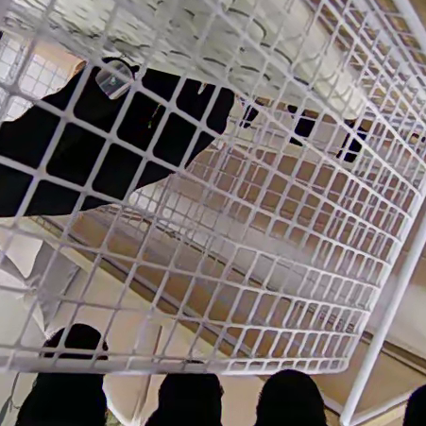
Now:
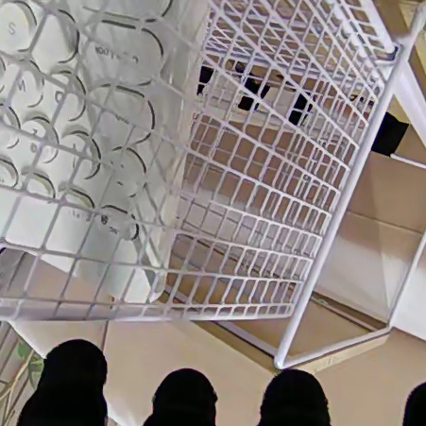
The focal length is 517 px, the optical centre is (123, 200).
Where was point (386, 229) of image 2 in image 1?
out of view
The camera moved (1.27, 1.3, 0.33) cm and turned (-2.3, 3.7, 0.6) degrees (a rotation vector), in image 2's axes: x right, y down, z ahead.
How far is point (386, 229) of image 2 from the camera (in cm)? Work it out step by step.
In image 1: out of view, so can't triangulate
Estimated depth: about 41.5 cm
